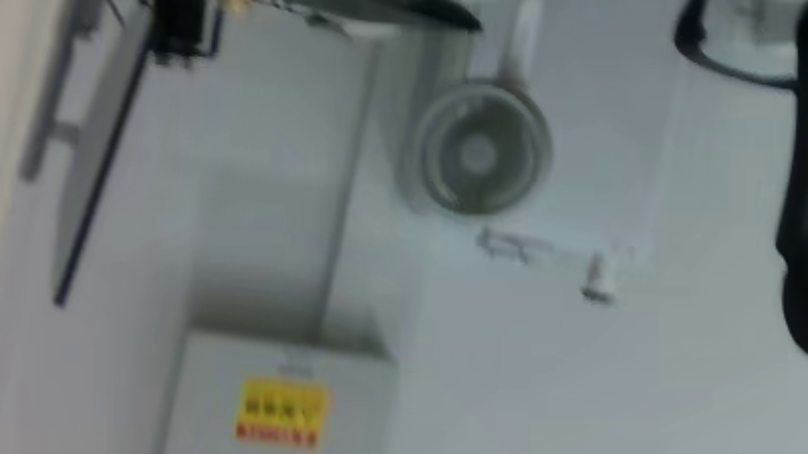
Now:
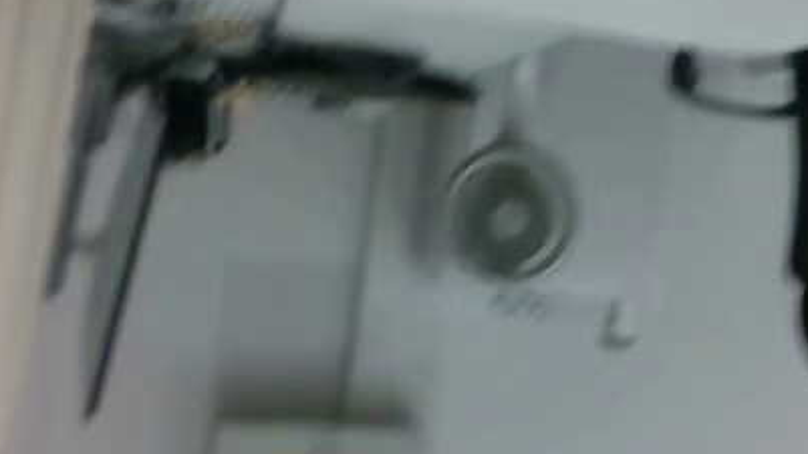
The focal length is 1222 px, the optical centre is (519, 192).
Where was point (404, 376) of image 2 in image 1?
[377, 306]
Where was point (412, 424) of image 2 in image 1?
[384, 353]
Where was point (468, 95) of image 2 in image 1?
[467, 25]
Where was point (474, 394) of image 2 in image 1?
[446, 331]
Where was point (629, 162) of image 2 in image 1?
[628, 116]
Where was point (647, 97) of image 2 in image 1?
[648, 53]
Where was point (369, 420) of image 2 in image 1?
[338, 346]
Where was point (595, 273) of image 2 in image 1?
[581, 224]
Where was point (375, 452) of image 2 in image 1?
[341, 379]
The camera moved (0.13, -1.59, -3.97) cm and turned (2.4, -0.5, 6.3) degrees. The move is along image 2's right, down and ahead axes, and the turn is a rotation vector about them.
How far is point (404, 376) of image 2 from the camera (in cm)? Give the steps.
Same point in image 1: (377, 306)
Lens distortion: small
With the camera's turn undone = (377, 306) rotated by (-2.4, 0.5, -6.3) degrees = (403, 372)
Disparity in y = 372 - 376 = -4 px, too small to triangulate
Depth by eye ≈ 322.4 cm
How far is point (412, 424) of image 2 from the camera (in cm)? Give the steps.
Same point in image 1: (384, 353)
Lens distortion: small
With the camera's turn undone = (384, 353) rotated by (-2.4, 0.5, -6.3) degrees = (415, 419)
Disparity in y = 419 - 424 = -5 px, too small to triangulate
Depth by eye ≈ 323.4 cm
